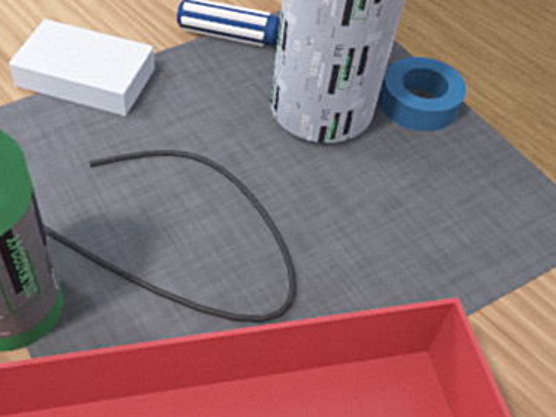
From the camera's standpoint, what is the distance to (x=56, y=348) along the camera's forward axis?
37.1cm

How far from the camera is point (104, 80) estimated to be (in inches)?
18.75

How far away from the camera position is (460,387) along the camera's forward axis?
35.7 centimetres

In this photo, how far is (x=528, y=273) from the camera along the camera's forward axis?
435 mm

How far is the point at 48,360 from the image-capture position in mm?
310

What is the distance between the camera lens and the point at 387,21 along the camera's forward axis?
1.366 feet
